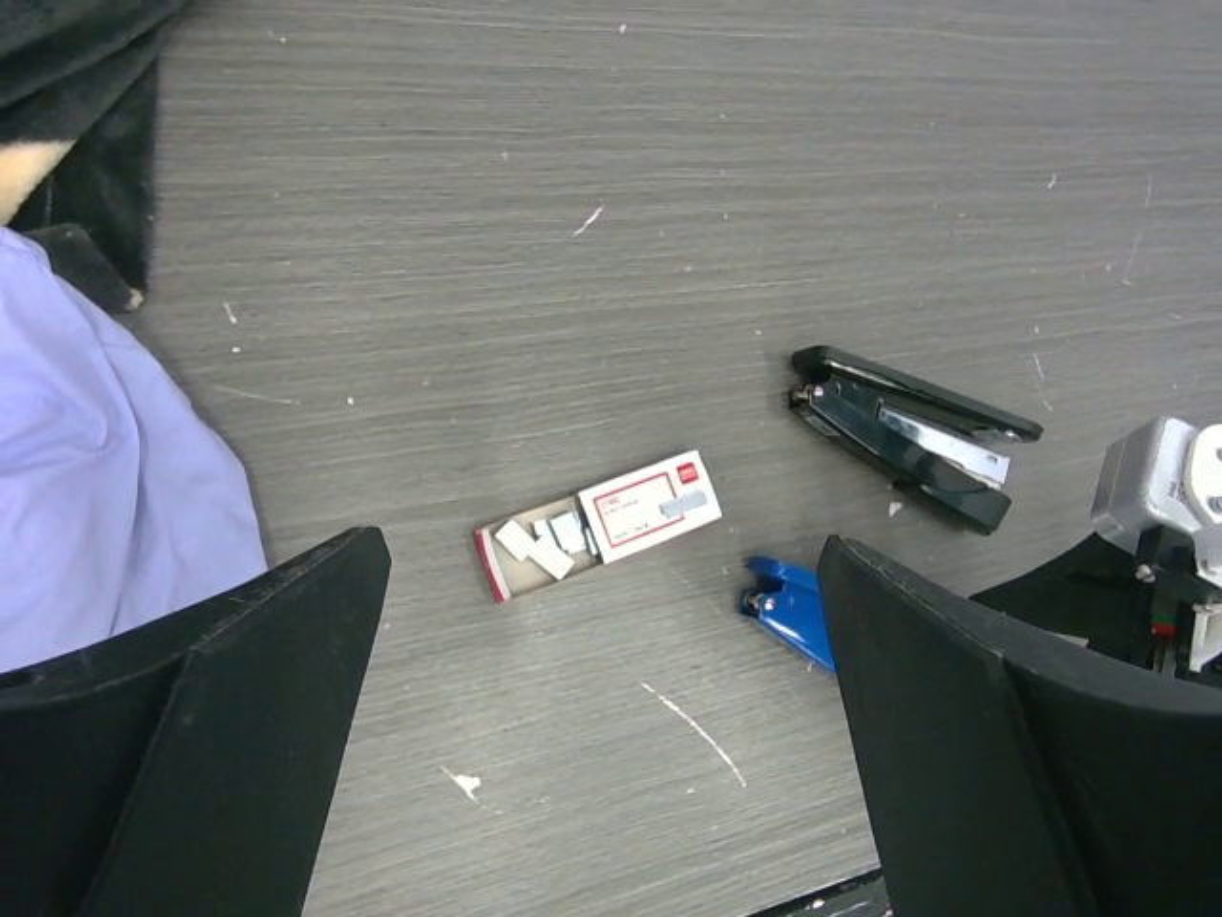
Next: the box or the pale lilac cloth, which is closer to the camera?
The pale lilac cloth is closer to the camera.
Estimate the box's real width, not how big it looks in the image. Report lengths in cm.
Somewhere near 3.8cm.
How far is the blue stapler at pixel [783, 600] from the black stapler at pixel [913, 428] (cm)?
~12.9cm
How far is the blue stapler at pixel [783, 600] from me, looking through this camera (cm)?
Roughly 38.1cm.
